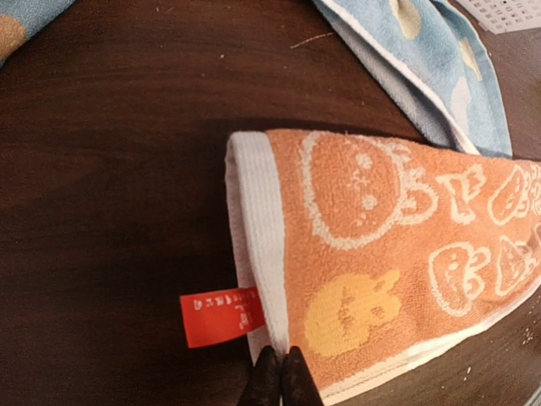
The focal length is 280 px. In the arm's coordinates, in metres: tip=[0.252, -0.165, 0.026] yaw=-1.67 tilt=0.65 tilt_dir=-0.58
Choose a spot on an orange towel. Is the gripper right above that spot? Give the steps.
Orange towel: pixel (384, 249)
Where the gripper would land: (280, 359)
Gap right in the image ≈ 0.045 m
Gap up in the image ≈ 0.040 m
Image right, in the arm's axes = (cos(yaw), sin(yaw)) = (cos(-1.67), sin(-1.67)) = (-0.099, -0.995)
Image up, in the arm's axes = (-sin(yaw), cos(yaw)) = (0.995, -0.099)
Move = gap right * image right + gap up * image up = 0.045 * (-0.099, -0.995) + 0.040 * (0.995, -0.099) = (0.035, -0.049) m
New position = tip + move = (0.252, -0.165) + (0.035, -0.049) = (0.287, -0.214) m
Distance to move = sqrt(0.035^2 + (-0.049)^2) = 0.060 m
Lined up (within 0.02 m)? 0.060 >= 0.02, so no
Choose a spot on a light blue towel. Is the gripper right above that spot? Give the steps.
Light blue towel: pixel (418, 46)
Where the gripper would land: (280, 359)
Gap right in the image ≈ 0.097 m
Gap up in the image ≈ 0.168 m
Image right, in the arm's axes = (cos(yaw), sin(yaw)) = (cos(-1.67), sin(-1.67)) = (-0.099, -0.995)
Image up, in the arm's axes = (-sin(yaw), cos(yaw)) = (0.995, -0.099)
Move = gap right * image right + gap up * image up = 0.097 * (-0.099, -0.995) + 0.168 * (0.995, -0.099) = (0.158, -0.113) m
New position = tip + move = (0.252, -0.165) + (0.158, -0.113) = (0.410, -0.278) m
Distance to move = sqrt(0.158^2 + (-0.113)^2) = 0.194 m
Lined up (within 0.02 m)? 0.194 >= 0.02, so no
